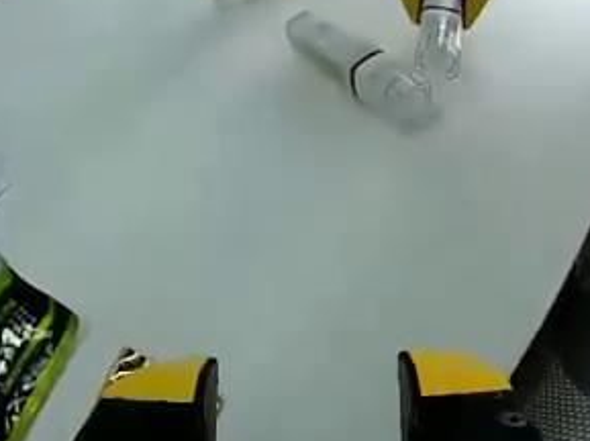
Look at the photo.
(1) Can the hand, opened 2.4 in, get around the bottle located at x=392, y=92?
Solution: yes
